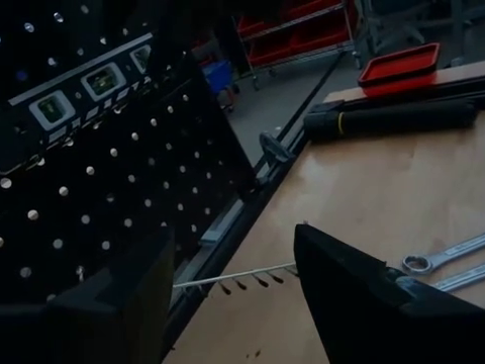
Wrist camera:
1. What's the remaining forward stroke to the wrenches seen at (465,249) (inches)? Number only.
5.8
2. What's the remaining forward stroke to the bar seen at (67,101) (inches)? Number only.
7.0
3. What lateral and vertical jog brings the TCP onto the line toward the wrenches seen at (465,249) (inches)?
8.3 right, 3.6 down
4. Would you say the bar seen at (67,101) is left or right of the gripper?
left
